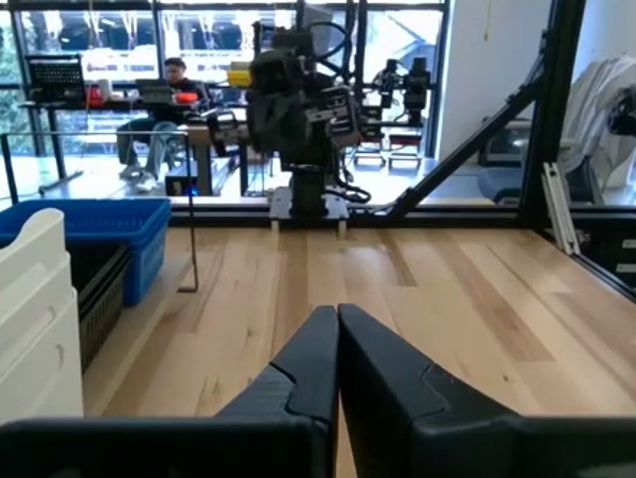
Input: What depth does the camera see pixel (581, 135) at? Give it in cm.
Output: roughly 255.0 centimetres
Input: What is the depth value of pixel (359, 340)? Give it in cm.
Output: roughly 8.5 centimetres
Input: What's the camera's distance to pixel (367, 426)? Give it in cm.
Output: roughly 7.9 centimetres
Input: What is the distance between pixel (108, 23) and pixel (554, 29), measured point to point? Give it in cm.
Output: roughly 367.1 centimetres
Input: Is pixel (42, 46) or is pixel (466, 253) the farther one from the camera?
Output: pixel (42, 46)
Input: Guess how far pixel (108, 23) is from the lens. Give it in cm.
Output: roughly 351.2 centimetres
Input: How far into the scene is pixel (554, 29), counting from the camera? Give it in cm.
Output: roughly 72.4 centimetres
